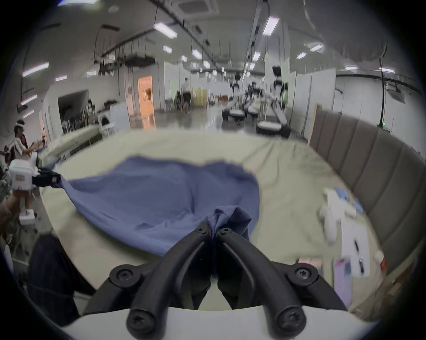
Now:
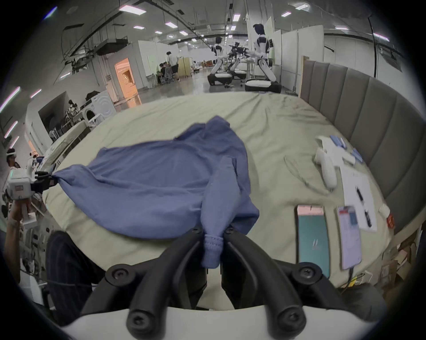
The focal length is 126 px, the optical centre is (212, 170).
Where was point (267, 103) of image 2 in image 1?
[279, 152]
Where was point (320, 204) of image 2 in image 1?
[319, 256]
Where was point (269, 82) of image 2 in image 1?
[280, 125]
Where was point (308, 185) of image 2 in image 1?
[311, 239]
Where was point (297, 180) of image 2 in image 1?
[301, 234]
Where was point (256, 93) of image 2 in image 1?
[268, 138]
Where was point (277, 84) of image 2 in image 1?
[287, 127]
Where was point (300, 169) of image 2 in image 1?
[305, 224]
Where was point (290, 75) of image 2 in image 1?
[300, 118]
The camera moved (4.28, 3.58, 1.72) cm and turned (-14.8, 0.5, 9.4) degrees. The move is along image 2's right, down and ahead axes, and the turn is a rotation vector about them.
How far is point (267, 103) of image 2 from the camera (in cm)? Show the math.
Same point in image 1: (279, 152)
Lens distortion: too large to triangulate
Depth: about 63.2 cm
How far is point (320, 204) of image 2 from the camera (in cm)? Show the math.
Same point in image 1: (319, 256)
Lens distortion: too large to triangulate
Depth: about 21.3 cm
